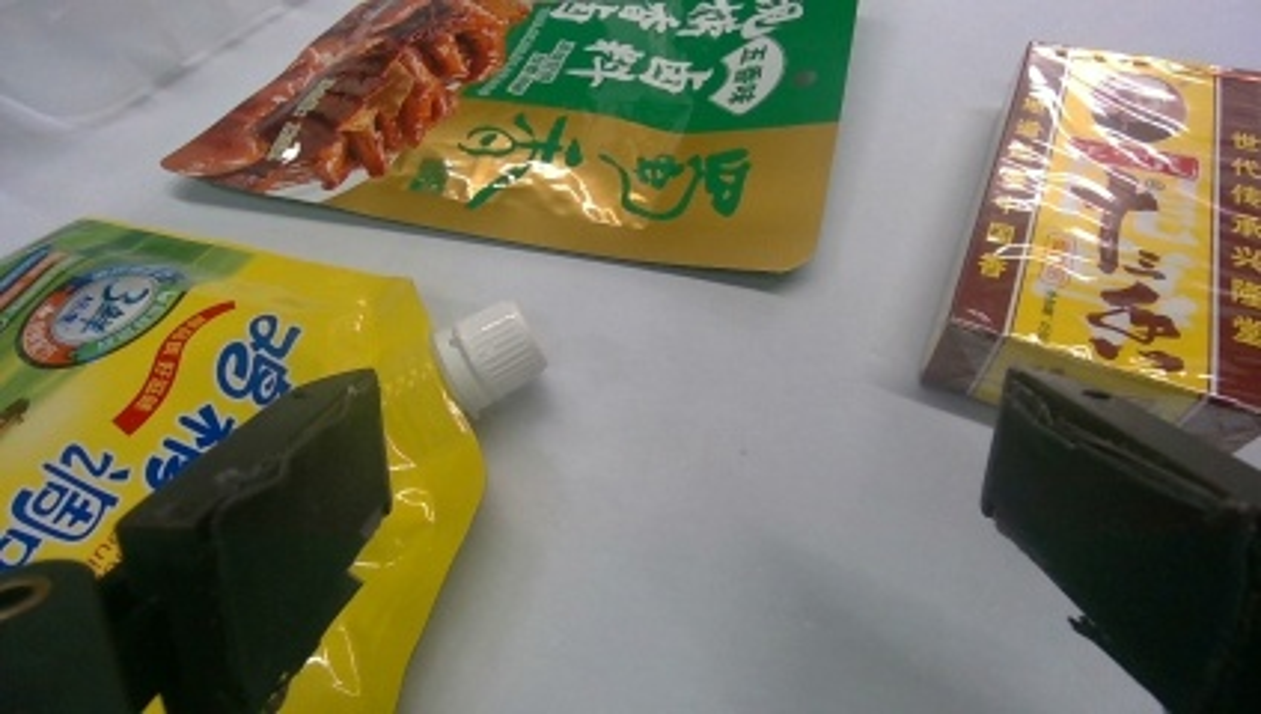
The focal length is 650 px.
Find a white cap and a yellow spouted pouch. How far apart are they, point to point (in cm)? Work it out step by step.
White cap: at (492, 361), depth ≈ 14.4 cm
Yellow spouted pouch: at (176, 340), depth ≈ 15.8 cm
Offset in the image plane ≈ 8.1 cm
Depth offset = 15.8 - 14.4 = 1.4 cm
Distance = √(offset in the image plane² + depth offset²) = √(8.1² + 1.4²) = 8.2 cm
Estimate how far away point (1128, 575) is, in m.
0.068
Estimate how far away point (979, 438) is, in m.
0.147
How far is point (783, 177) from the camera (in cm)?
19.1
